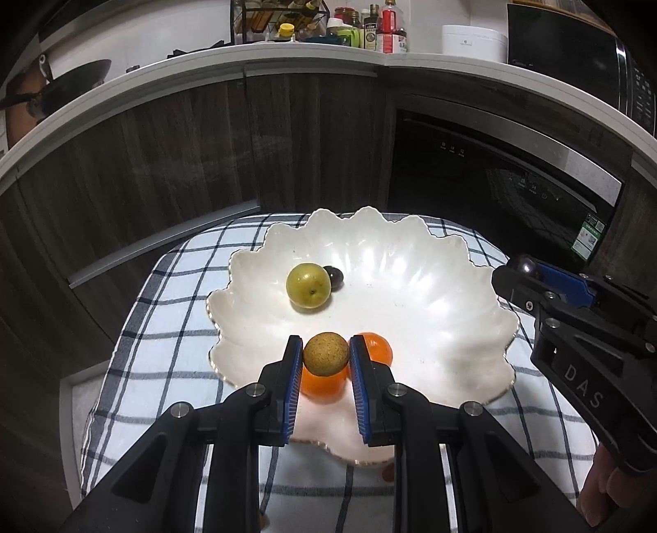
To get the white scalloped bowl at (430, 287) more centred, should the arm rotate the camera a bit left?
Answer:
No.
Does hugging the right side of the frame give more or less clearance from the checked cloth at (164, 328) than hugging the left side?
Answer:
More.
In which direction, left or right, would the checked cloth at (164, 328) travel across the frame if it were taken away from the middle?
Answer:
Left.
